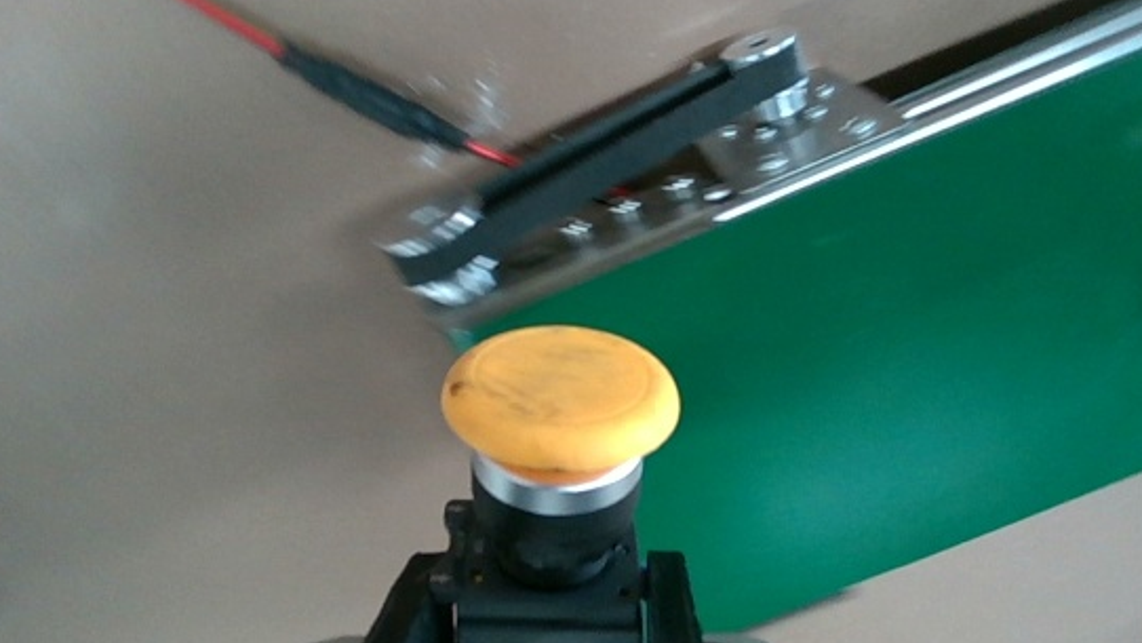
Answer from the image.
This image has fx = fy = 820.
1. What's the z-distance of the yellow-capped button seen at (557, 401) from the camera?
Approximately 0.128 metres
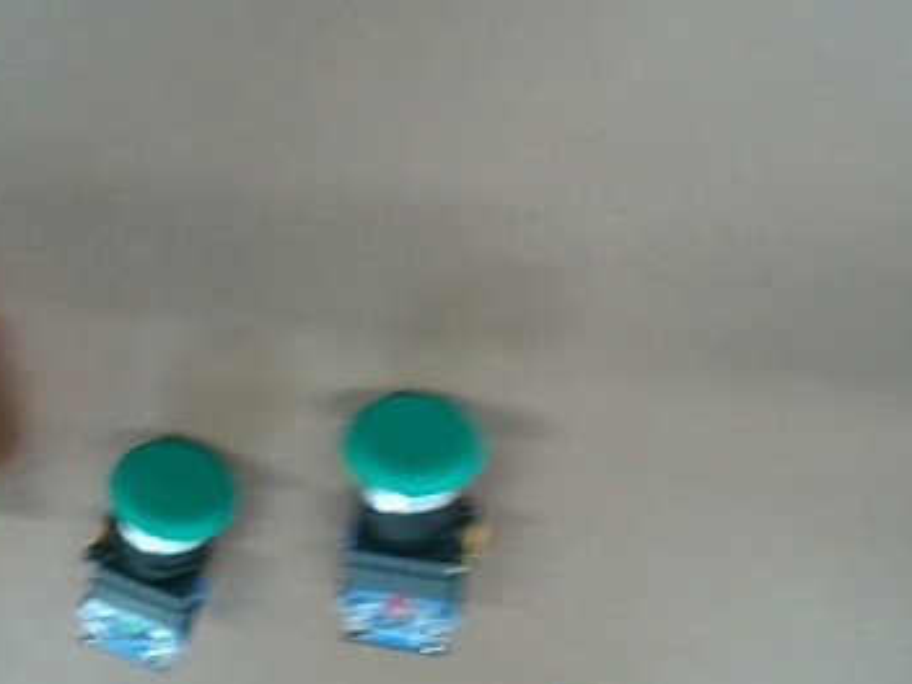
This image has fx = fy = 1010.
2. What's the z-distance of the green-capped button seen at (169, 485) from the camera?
Approximately 0.306 metres
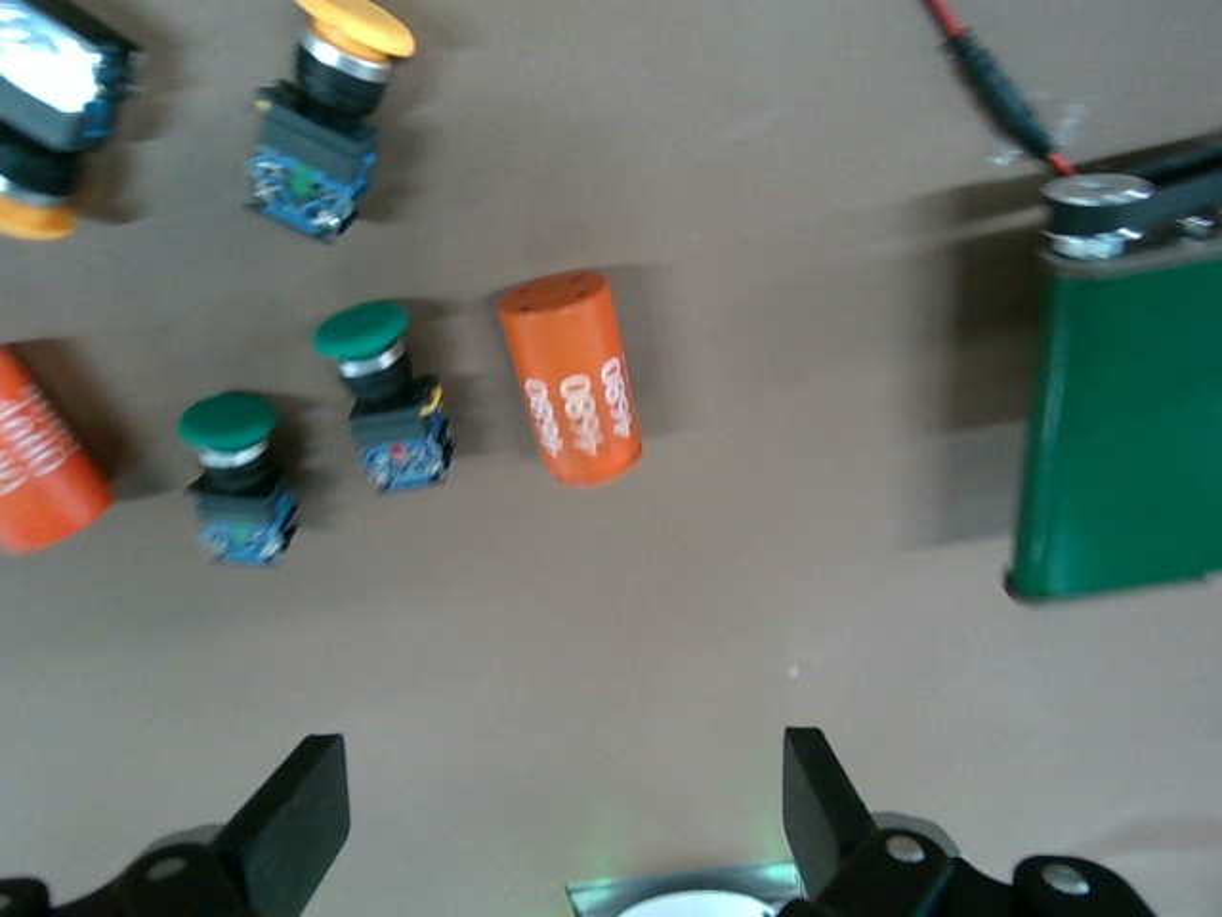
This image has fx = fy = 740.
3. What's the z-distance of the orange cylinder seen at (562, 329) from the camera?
Approximately 0.282 metres
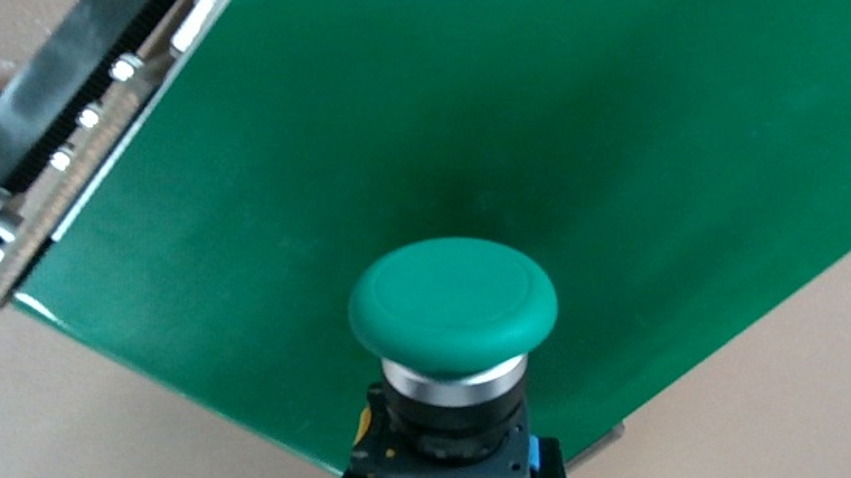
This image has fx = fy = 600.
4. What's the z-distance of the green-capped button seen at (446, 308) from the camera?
Approximately 0.103 metres
